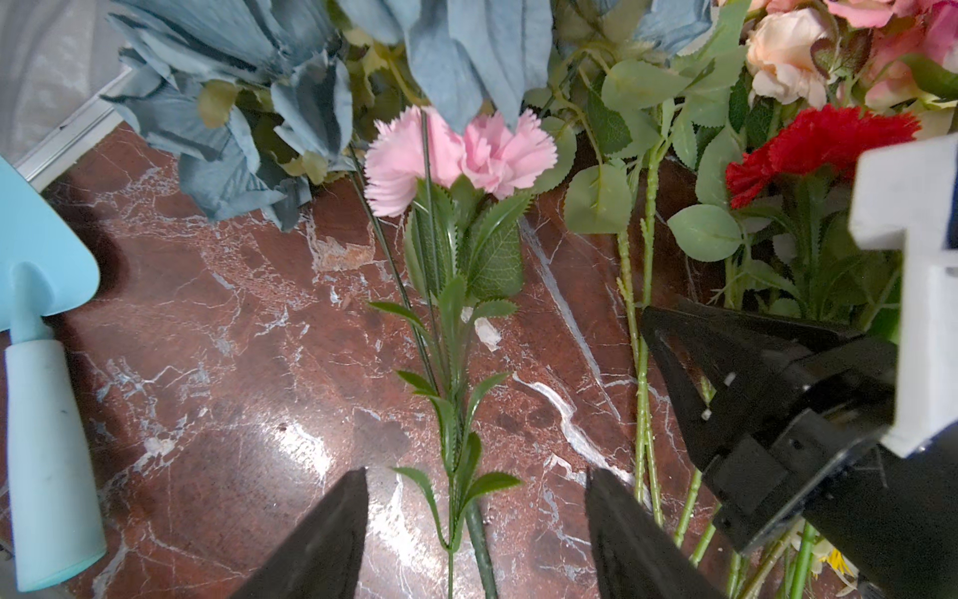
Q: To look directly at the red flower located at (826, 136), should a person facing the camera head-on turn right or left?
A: left
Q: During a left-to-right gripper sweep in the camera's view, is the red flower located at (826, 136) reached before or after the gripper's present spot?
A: after
